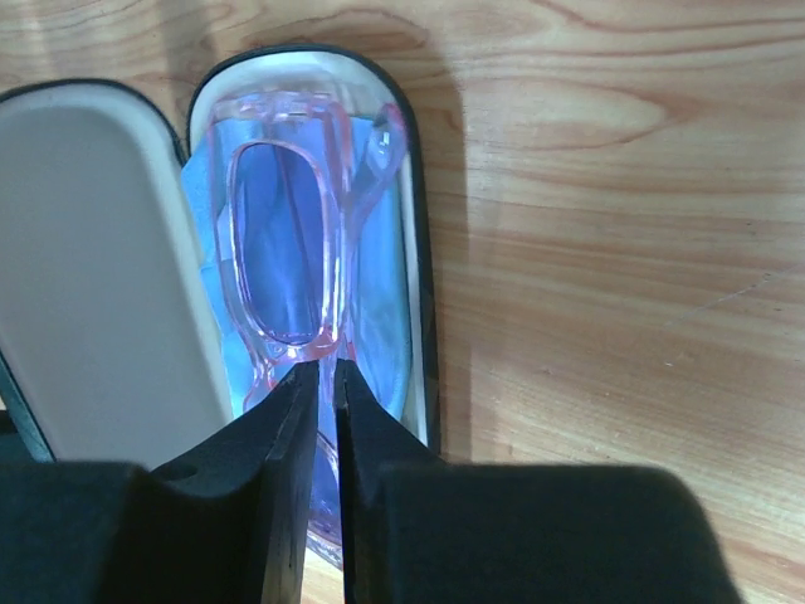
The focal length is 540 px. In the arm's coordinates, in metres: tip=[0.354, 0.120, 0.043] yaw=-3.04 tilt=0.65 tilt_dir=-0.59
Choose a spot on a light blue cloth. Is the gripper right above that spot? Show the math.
Light blue cloth: pixel (384, 324)
Where the gripper would land: (327, 368)
Offset right in the image: about 0.012 m
Offset up in the image: about 0.013 m
Image right, in the arm's axes = (cos(yaw), sin(yaw)) = (cos(-3.04), sin(-3.04)) = (-0.995, -0.101)
Image up, in the arm's axes = (-sin(yaw), cos(yaw)) = (0.101, -0.995)
Move = offset right * image right + offset up * image up = 0.012 * (-0.995, -0.101) + 0.013 * (0.101, -0.995) = (-0.011, -0.014) m
New position = tip + move = (0.354, 0.120) + (-0.011, -0.014) = (0.343, 0.106) m
Length of the move = sqrt((-0.011)^2 + (-0.014)^2) = 0.018 m
Lined up (within 0.02 m)? 0.018 < 0.02, so yes
